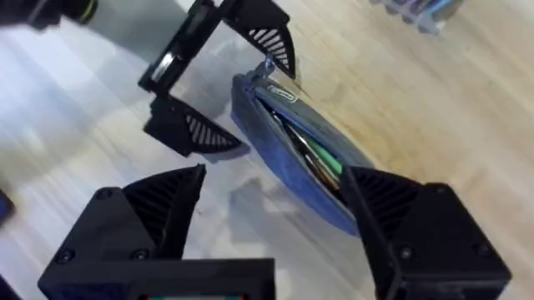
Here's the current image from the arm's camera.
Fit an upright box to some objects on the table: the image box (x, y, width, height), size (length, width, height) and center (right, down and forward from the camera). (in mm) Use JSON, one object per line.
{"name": "blue pencil case", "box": [232, 59, 140, 176], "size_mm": [213, 82, 96], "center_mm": [41, 0, 356]}

